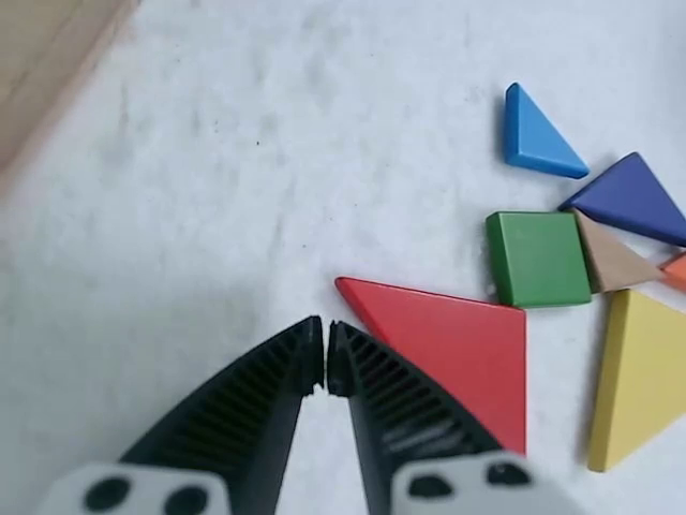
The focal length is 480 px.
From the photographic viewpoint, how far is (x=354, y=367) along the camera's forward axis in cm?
10.9

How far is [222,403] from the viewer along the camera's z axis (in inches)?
3.74

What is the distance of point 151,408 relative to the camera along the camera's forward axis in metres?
0.139

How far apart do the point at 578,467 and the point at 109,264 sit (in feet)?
0.565

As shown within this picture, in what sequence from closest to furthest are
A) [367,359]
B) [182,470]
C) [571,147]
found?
1. [182,470]
2. [367,359]
3. [571,147]

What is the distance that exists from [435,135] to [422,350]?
0.279 feet

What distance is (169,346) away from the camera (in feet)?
0.473

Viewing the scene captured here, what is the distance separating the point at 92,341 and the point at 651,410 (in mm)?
191

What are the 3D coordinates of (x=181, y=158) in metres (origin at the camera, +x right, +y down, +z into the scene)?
(-0.056, -0.033, 0.158)

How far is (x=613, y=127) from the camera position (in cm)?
22.0

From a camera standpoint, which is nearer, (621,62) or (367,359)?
(367,359)

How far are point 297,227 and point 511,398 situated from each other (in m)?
0.092

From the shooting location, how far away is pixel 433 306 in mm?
163

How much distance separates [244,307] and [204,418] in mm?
65

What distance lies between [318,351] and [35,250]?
3.45 inches

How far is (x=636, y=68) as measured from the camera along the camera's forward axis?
0.767 ft

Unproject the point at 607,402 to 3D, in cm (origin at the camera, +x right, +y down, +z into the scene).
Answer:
(9.2, 5.2, 17.6)

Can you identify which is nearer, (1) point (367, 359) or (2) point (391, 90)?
(1) point (367, 359)

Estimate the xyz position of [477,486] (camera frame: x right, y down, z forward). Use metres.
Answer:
(0.018, 0.034, 0.072)

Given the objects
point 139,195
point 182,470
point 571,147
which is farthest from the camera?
point 571,147

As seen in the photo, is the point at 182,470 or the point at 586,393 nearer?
the point at 182,470

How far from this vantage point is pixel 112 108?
0.155 m

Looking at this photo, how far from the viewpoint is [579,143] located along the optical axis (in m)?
0.211
